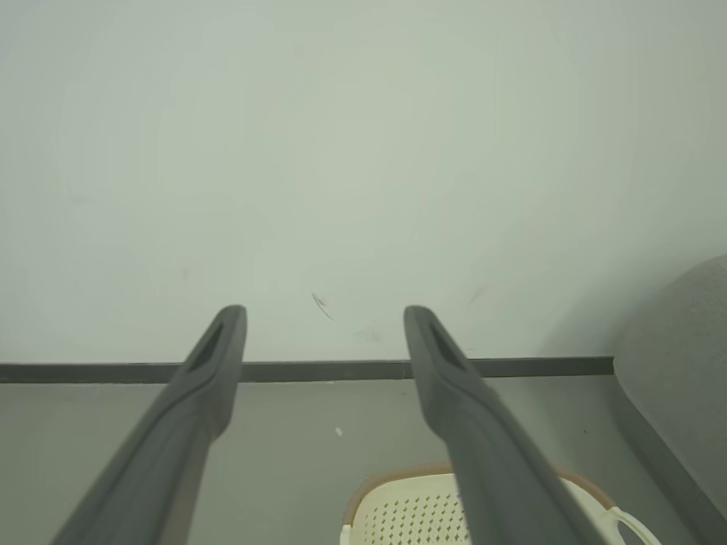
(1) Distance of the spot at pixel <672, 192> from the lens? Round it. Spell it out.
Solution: Twenty-three inches
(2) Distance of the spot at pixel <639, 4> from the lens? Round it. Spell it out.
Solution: Seventeen inches
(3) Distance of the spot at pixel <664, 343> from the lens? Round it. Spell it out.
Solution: Twenty-two inches
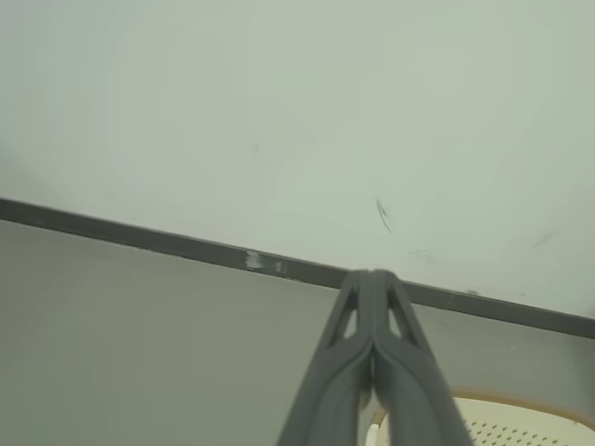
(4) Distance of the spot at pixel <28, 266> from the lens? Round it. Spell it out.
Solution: Twenty-seven inches
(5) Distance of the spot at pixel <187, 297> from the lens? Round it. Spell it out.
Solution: Twenty-seven inches
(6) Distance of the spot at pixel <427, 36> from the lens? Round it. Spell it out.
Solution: Eighteen inches
